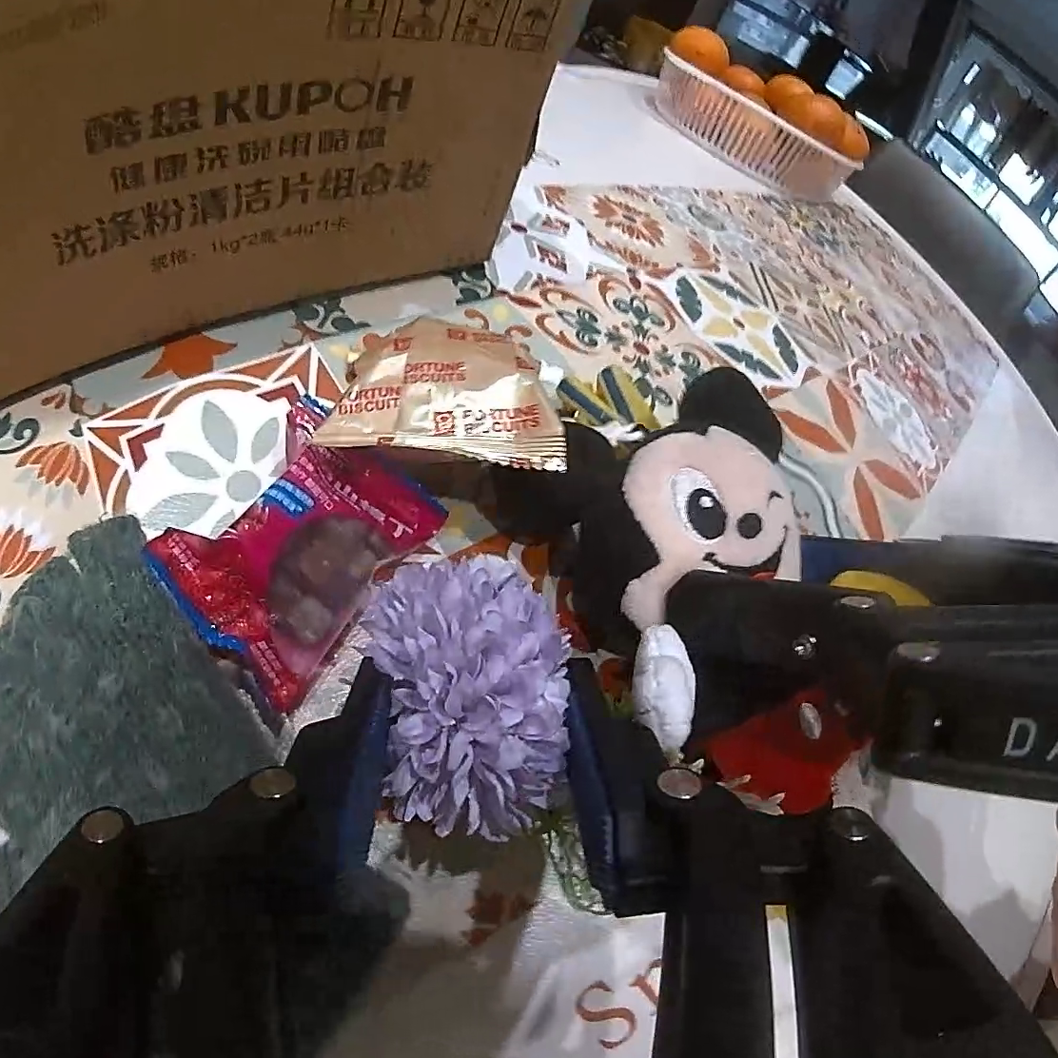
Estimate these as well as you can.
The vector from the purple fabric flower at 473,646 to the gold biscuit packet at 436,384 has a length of 8 cm.
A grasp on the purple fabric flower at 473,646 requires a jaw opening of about 3 cm.
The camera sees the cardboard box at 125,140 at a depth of 12 cm.
